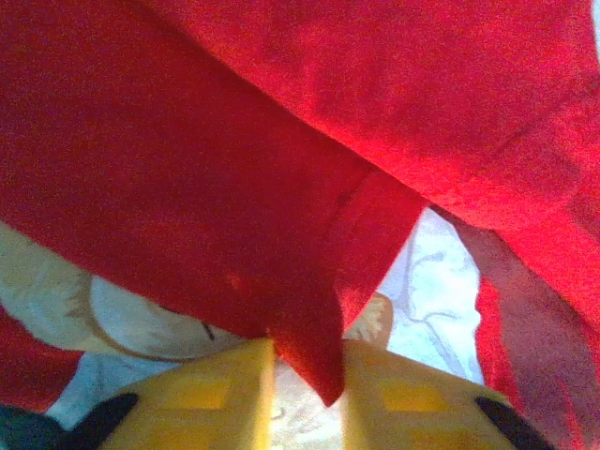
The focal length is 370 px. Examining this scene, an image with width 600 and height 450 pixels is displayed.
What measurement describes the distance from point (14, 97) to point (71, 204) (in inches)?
1.03

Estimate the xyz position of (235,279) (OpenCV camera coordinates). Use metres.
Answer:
(-0.016, 0.013, 0.088)

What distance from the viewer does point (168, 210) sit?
86mm

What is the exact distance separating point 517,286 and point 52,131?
13.7 centimetres

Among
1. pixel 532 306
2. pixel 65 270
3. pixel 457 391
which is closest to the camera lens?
pixel 457 391

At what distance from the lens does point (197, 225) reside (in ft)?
0.29

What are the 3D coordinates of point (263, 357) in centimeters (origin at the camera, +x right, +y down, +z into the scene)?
(-0.8, 2.9, 7.8)

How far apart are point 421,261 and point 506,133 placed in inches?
1.66

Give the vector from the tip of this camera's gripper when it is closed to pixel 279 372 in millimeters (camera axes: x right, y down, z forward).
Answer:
(-6, 4, 0)

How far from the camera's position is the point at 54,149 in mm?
82

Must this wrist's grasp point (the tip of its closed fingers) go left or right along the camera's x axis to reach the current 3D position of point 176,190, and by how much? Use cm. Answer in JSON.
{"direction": "left", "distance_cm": 3.1}

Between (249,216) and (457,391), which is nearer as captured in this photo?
(457,391)

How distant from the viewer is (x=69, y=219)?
3.21 inches

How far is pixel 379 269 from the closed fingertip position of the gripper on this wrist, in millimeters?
31

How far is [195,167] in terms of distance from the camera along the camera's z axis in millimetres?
90

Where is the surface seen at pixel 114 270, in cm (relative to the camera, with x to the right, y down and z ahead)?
(-4.2, 1.1, 8.3)

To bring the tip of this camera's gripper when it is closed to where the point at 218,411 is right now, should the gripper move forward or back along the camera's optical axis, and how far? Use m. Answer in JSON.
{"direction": "back", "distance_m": 0.034}

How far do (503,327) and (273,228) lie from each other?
81mm

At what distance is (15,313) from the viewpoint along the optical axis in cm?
8.3

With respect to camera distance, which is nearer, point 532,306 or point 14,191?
point 14,191

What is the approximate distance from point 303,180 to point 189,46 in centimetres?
4.3

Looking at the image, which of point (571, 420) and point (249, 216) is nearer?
point (249, 216)

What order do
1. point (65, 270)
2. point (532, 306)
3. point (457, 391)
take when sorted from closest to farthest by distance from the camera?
point (457, 391) → point (65, 270) → point (532, 306)

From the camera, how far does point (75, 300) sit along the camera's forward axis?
3.37 inches

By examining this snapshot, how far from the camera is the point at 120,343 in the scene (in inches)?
3.46

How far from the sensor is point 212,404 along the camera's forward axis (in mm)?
72
